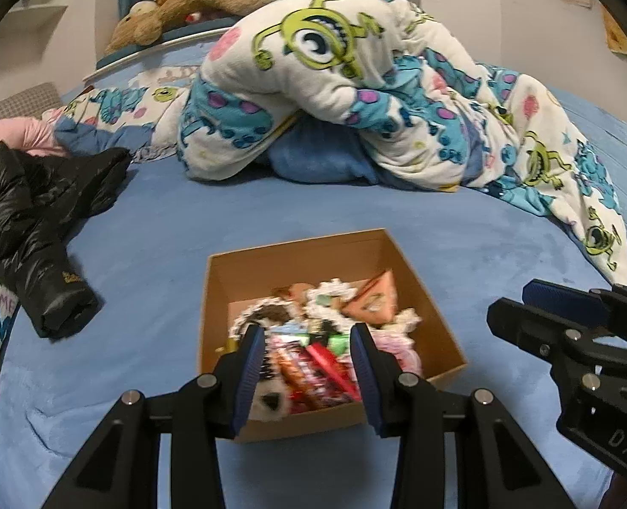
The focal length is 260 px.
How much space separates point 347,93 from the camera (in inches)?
15.11

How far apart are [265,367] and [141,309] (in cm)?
23.9

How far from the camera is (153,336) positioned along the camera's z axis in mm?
266

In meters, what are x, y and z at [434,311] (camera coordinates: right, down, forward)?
(0.104, 0.048, 0.204)

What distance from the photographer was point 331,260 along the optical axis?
29.8 cm

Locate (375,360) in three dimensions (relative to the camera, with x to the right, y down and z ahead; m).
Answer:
(0.023, 0.039, 0.090)

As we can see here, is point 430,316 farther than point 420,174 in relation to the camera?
No

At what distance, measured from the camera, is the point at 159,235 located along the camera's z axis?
430 millimetres

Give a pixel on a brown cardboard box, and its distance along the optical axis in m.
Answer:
[238, 275], 0.287 m

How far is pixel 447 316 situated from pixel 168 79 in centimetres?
126.4

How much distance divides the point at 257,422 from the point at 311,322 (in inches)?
4.20

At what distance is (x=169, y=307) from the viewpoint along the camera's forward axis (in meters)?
0.304

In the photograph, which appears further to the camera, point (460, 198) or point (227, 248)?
point (460, 198)

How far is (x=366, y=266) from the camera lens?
1.038ft

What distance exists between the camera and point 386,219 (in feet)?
1.467

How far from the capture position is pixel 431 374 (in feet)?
0.682

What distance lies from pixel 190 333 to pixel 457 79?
32.63 inches

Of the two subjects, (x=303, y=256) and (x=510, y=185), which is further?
(x=510, y=185)
